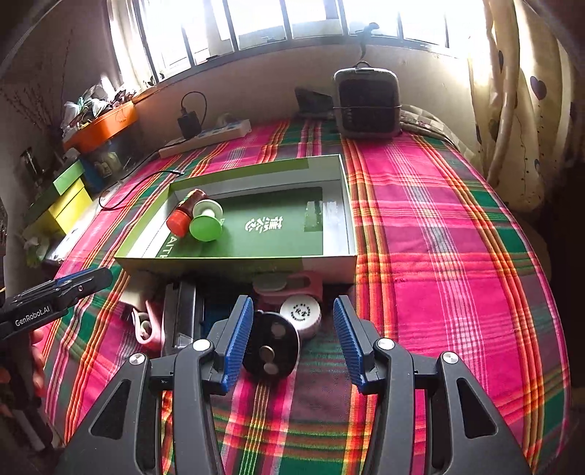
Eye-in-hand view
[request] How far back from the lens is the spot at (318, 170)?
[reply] Around 256 mm.
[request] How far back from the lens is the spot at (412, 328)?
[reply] Around 135 mm.
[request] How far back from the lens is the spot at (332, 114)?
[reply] Around 454 mm.
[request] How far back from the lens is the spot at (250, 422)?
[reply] Around 109 mm.
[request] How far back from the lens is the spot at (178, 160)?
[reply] Around 468 mm.
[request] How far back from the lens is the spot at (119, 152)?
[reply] Around 501 mm.
